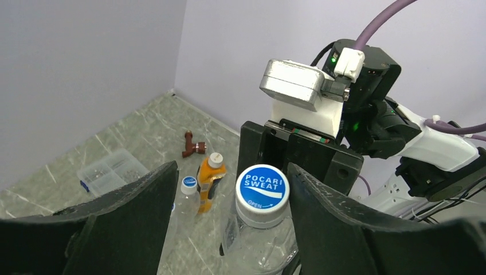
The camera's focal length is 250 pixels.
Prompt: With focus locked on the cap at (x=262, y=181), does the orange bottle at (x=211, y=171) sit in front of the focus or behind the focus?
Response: Behind the focus.

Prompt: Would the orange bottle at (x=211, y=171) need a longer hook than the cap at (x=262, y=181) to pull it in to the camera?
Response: Yes.

